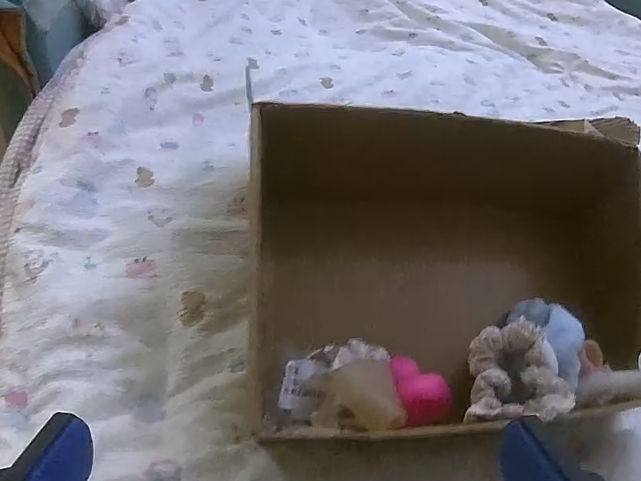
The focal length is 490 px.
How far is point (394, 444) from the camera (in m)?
0.28
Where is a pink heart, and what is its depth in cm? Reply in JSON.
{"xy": [422, 394], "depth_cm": 28.0}
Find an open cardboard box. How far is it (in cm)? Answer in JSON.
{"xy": [454, 179], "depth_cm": 34.3}
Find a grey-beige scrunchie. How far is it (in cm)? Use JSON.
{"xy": [513, 370], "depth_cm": 26.5}
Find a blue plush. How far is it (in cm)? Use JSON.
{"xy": [553, 326], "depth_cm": 27.5}
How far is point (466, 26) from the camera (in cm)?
84.1
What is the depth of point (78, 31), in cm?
57.0
